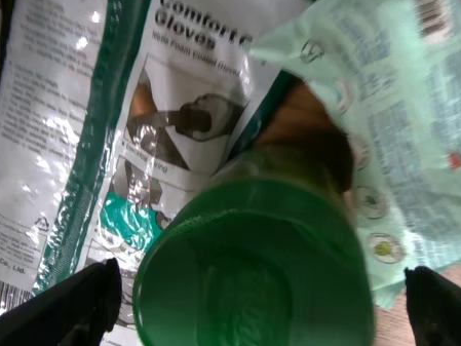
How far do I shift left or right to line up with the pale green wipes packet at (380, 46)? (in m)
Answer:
0.040 m right.
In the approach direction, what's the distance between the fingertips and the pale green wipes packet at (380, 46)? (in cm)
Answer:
4.2 cm.
